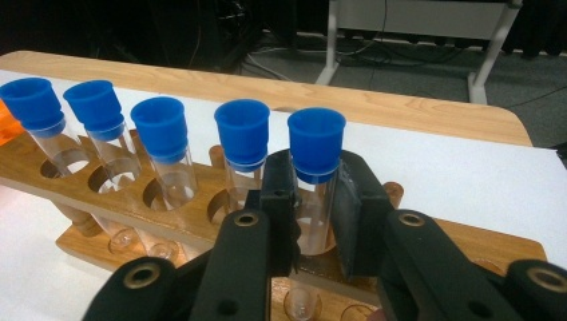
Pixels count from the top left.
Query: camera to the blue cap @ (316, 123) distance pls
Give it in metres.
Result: about 0.072 meters
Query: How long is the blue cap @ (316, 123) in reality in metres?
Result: about 0.019 meters
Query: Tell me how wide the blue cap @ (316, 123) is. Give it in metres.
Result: about 0.012 meters
